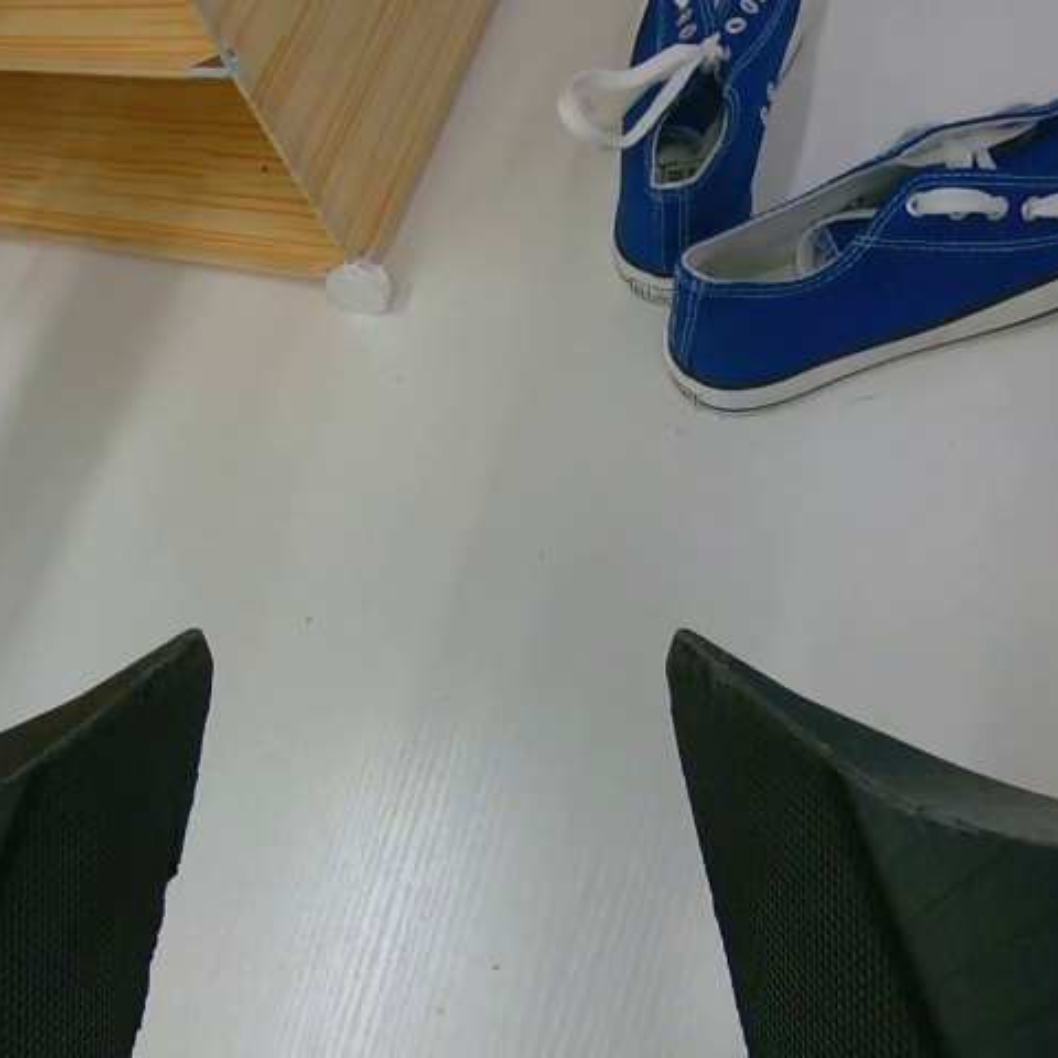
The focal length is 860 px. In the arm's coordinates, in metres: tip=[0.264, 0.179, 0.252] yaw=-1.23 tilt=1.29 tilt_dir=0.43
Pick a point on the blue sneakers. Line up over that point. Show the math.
Blue sneakers: pixel (891, 287)
Spot straight below the gripper: (599, 802)
Gap right in the picture: about 0.144 m
Gap up in the picture: about 0.199 m
Picture right, in the arm's axes = (cos(yaw), sin(yaw)) = (cos(-1.23), sin(-1.23)) = (0.334, -0.942)
Picture up, in the arm's axes = (-sin(yaw), cos(yaw)) = (0.942, 0.334)
Move = gap right * picture right + gap up * picture up = 0.144 * (0.334, -0.942) + 0.199 * (0.942, 0.334) = (0.236, -0.069) m
Target = tip + move = (0.264, 0.179) + (0.236, -0.069) = (0.500, 0.110) m
Length of the move = sqrt(0.236^2 + (-0.069)^2) = 0.246 m
Already lined up (within 0.02 m)? 0.246 >= 0.02, so no
